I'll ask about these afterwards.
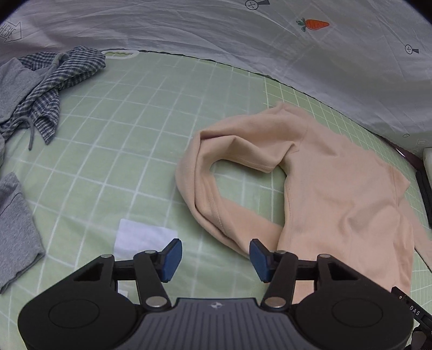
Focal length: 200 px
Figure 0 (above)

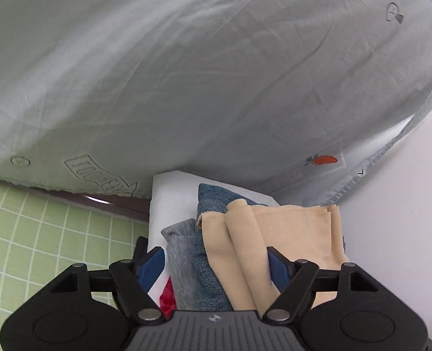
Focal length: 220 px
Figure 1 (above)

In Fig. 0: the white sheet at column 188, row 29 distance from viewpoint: 33.2 cm
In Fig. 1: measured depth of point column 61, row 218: 26.2 cm
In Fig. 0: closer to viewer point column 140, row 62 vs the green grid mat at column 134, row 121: the green grid mat at column 134, row 121
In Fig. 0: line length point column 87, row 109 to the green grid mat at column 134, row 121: 8.6 cm
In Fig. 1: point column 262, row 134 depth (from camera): 27.2 cm
